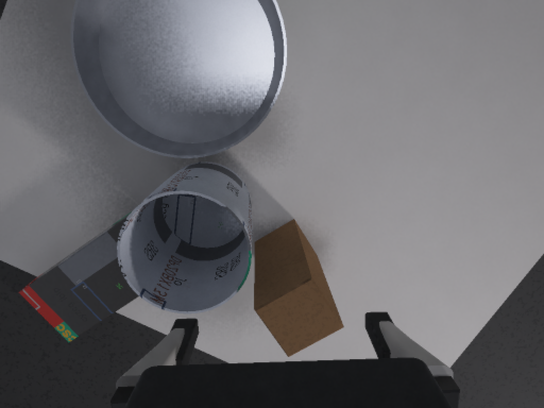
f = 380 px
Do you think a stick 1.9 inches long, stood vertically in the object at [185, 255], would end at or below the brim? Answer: Yes.
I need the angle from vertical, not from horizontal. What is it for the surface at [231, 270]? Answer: 0 deg.
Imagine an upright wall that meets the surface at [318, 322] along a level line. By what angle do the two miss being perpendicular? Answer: 0 deg.
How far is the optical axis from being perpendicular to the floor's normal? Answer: 74 deg.
